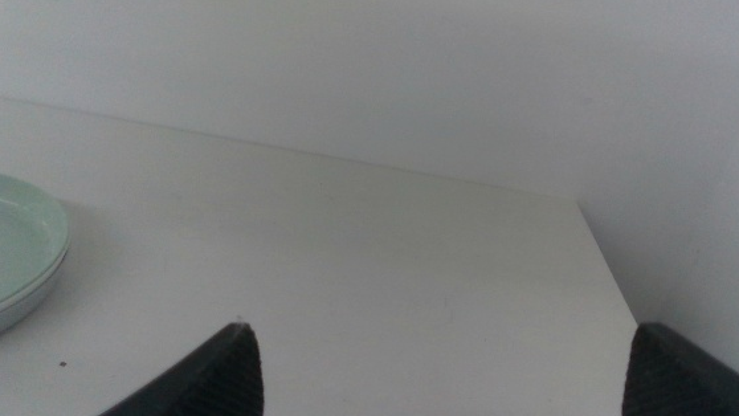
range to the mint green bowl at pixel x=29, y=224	16.4 inches
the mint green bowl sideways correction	left 10.7 inches
